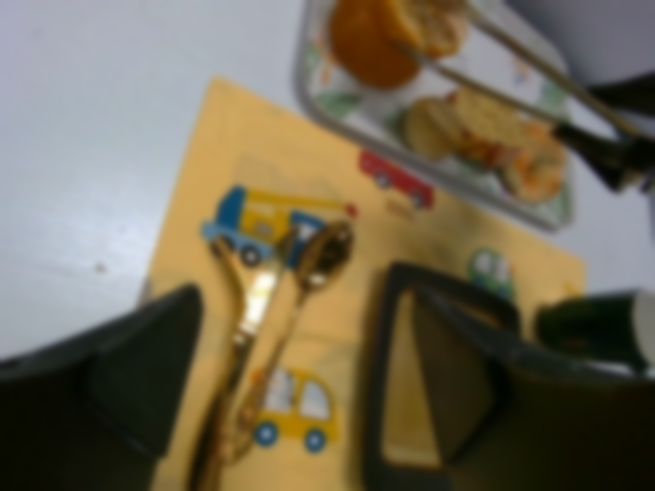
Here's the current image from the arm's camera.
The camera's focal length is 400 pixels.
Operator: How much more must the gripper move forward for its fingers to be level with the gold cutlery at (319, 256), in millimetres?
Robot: 122mm
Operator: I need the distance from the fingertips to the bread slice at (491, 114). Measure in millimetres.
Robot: 408mm
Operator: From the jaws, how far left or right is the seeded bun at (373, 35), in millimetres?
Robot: Right by 54mm
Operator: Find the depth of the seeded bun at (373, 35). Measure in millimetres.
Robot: 373mm
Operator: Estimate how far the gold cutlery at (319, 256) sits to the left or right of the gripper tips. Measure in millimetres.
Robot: Right by 5mm
